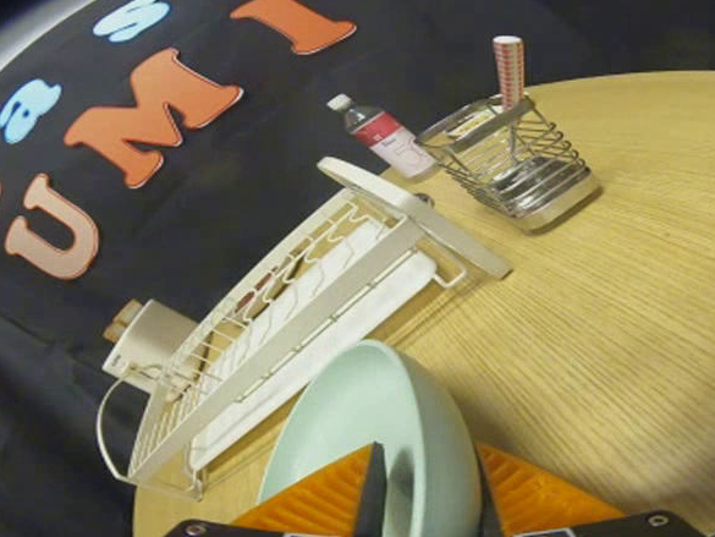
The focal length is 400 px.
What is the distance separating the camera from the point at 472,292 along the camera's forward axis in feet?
0.89

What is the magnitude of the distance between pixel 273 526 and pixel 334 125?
77.4cm

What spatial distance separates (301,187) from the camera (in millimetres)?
792

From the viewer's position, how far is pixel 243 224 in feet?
2.65

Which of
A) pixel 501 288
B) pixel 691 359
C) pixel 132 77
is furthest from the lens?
pixel 132 77

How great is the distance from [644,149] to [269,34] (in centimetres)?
69.7

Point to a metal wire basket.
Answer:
(516,163)

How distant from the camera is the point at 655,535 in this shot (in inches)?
1.90

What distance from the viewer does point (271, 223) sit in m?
0.81

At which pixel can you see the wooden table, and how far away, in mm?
(714, 322), 123 mm

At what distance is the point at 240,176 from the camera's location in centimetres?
76.3

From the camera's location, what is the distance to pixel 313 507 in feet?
0.30

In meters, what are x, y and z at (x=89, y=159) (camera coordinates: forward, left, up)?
(0.684, 0.573, 0.282)

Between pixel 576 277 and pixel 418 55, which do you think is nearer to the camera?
pixel 576 277

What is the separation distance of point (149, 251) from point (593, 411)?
871 millimetres

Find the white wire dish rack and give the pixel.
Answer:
(300,322)

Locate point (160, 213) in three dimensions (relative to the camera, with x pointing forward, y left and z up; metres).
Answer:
(0.766, 0.414, 0.141)

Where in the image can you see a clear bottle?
(381,135)

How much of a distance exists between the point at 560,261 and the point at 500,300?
49 mm

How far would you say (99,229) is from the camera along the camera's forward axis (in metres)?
0.75

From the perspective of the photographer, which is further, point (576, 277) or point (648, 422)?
point (576, 277)
